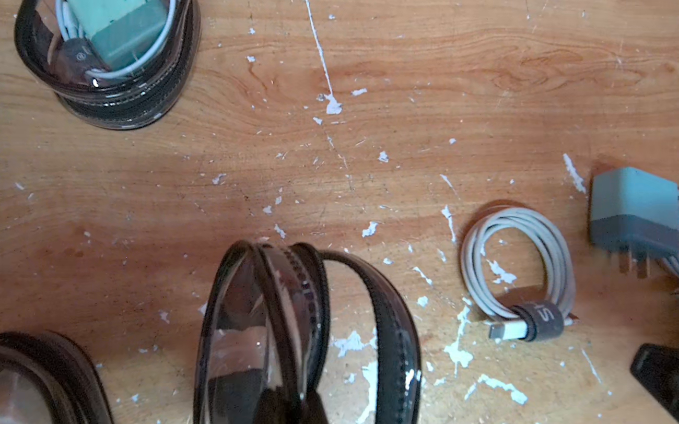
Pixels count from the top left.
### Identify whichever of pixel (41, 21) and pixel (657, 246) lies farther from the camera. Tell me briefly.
Pixel (657, 246) is further.

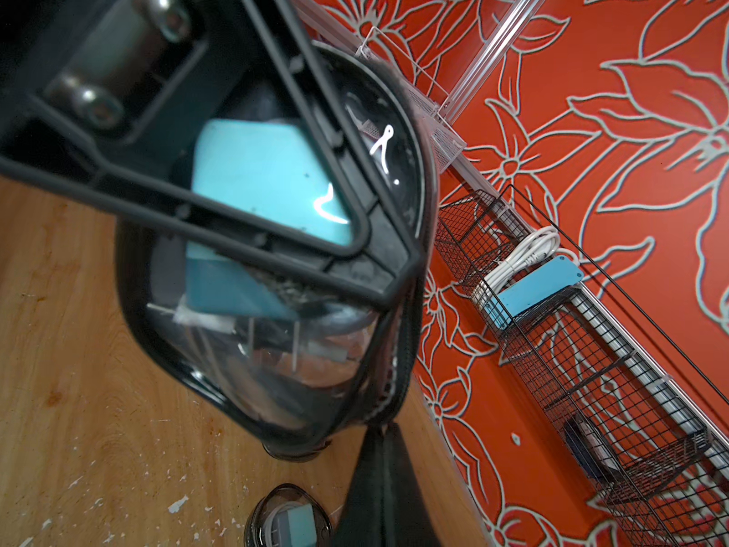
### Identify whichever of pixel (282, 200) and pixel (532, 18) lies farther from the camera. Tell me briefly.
Pixel (532, 18) is further.

